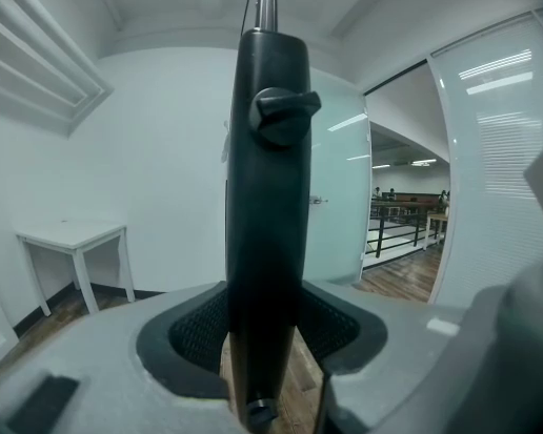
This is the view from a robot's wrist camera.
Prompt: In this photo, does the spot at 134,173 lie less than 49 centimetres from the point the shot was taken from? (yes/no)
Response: No

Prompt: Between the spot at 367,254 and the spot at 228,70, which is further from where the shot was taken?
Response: spot at 367,254

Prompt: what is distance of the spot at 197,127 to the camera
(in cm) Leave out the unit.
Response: 114.6

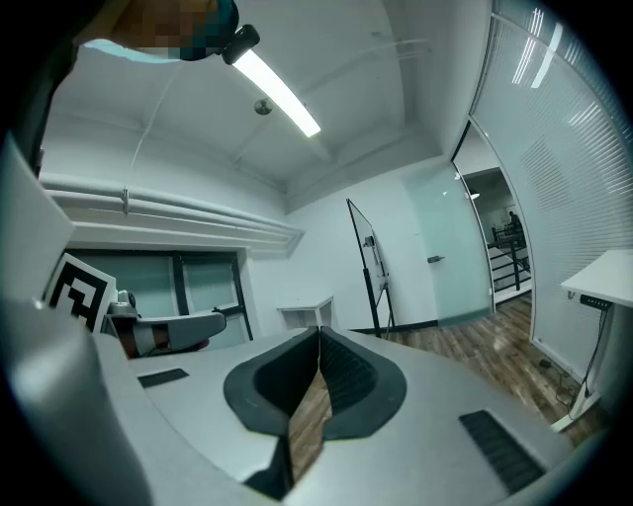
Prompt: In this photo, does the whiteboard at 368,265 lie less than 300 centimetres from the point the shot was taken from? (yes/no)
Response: Yes

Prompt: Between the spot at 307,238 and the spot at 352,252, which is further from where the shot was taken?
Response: spot at 307,238

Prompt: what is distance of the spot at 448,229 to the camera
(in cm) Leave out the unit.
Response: 171.0

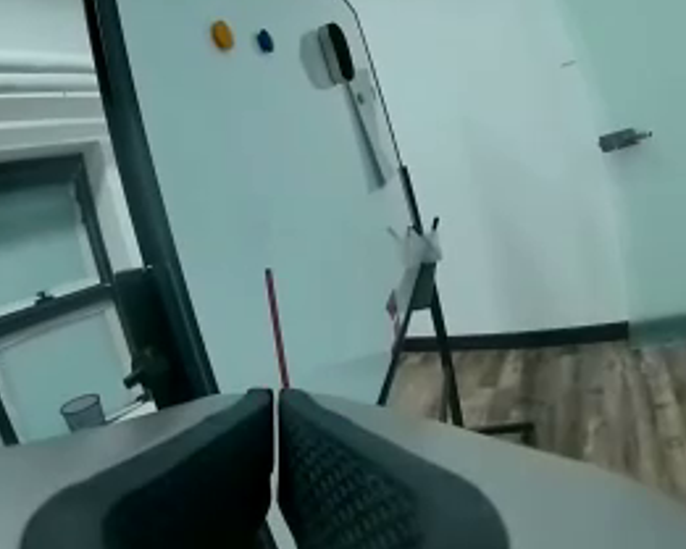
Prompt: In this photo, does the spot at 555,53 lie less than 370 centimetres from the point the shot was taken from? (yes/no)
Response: Yes

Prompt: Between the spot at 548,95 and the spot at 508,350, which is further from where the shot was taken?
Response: spot at 508,350

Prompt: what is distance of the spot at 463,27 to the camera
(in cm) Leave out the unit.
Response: 178.7

